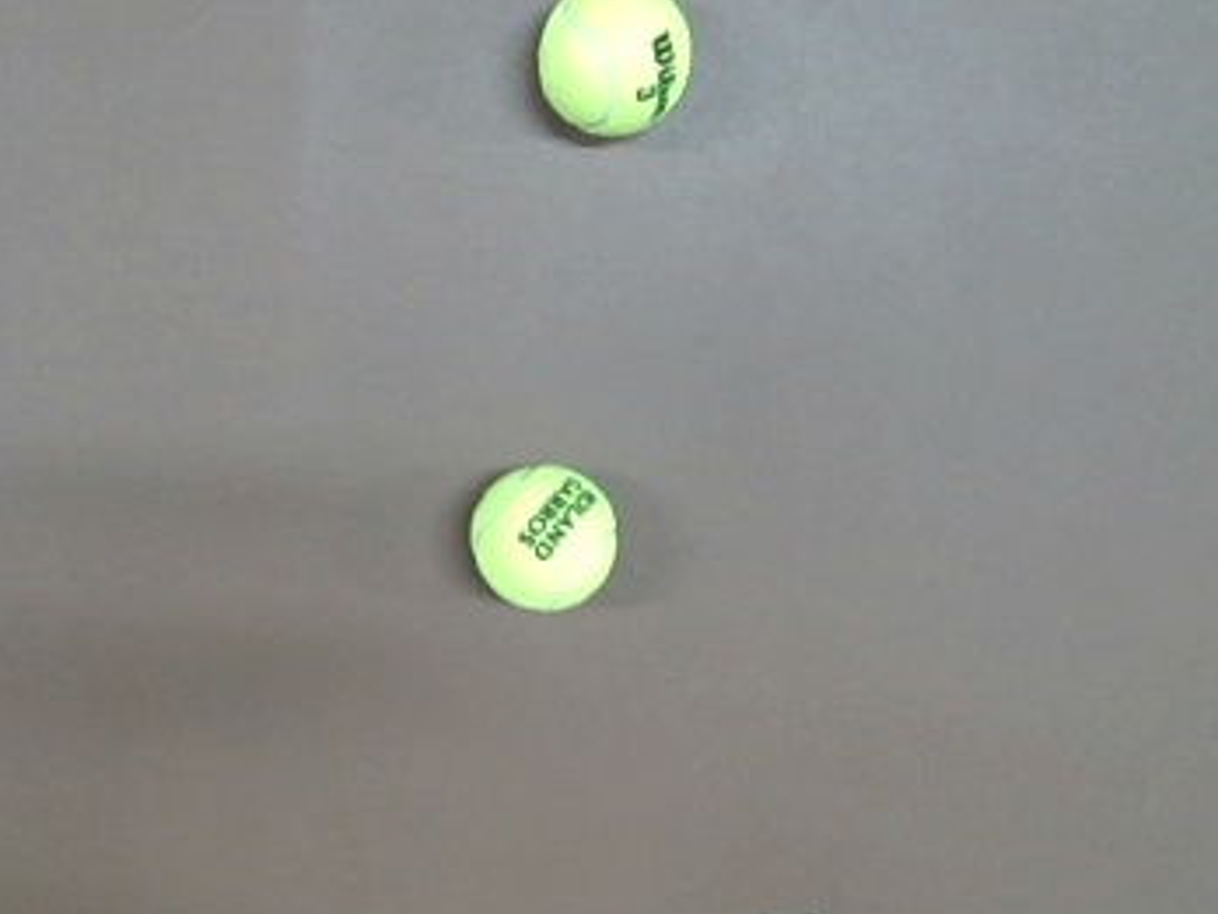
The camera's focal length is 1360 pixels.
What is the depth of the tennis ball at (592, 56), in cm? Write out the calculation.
Actual size ≈ 6.7 cm
Opposite edges: (537, 56), (691, 56)
Apparent size = 691 - 537 = 154 px
Distance = focal length · actual size / apparent size = 1360 · 6.7 / 154 = 59.2 cm
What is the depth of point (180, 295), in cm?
65.7
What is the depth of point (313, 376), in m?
0.662
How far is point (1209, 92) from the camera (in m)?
0.632
